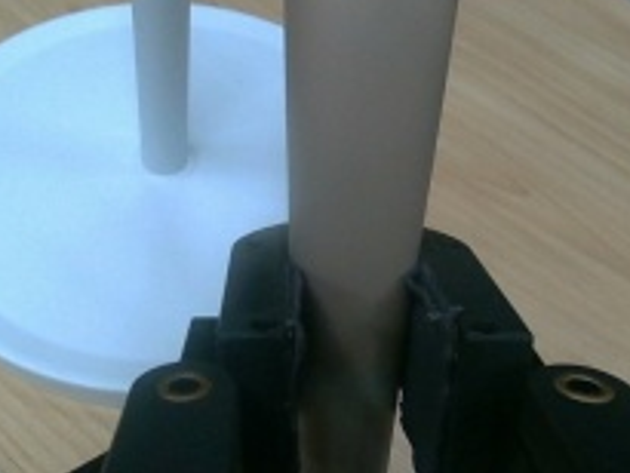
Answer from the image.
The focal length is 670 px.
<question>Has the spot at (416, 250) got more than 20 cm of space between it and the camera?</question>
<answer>Nope</answer>
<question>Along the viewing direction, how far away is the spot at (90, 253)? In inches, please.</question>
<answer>It's about 9.8 in away.</answer>
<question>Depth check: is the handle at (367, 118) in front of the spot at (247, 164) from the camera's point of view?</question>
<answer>Yep</answer>
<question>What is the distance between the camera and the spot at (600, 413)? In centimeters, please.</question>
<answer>Around 6.7 cm.</answer>
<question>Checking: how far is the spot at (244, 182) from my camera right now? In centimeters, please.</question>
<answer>Somewhere near 27.8 cm.</answer>
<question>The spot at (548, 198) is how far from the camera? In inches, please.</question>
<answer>The camera is 12.2 in from the spot at (548, 198).</answer>
